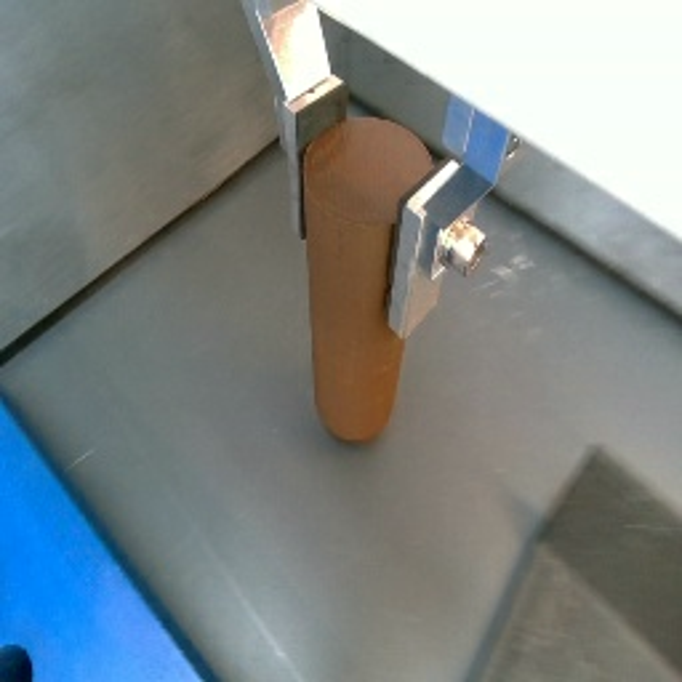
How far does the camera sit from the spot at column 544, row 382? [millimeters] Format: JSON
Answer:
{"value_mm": 231}
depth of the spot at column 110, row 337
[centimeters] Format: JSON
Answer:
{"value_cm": 23.9}
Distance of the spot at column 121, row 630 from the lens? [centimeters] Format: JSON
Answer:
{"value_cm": 12.8}
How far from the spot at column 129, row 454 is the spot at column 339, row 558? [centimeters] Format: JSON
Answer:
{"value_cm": 11.1}
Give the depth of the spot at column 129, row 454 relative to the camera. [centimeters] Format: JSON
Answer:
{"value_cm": 20.8}
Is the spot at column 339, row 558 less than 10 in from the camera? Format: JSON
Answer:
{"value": true}
